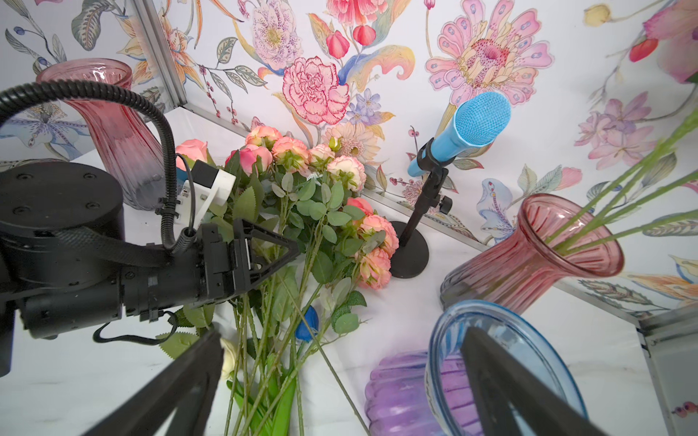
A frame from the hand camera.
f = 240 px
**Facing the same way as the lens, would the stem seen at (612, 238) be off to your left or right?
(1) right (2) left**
1

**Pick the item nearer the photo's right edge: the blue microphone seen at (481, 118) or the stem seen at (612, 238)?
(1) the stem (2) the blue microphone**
1

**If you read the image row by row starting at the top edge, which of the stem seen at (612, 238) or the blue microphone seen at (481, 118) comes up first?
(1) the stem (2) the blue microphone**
2

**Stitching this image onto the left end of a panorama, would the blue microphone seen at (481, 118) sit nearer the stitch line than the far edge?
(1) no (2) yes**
2

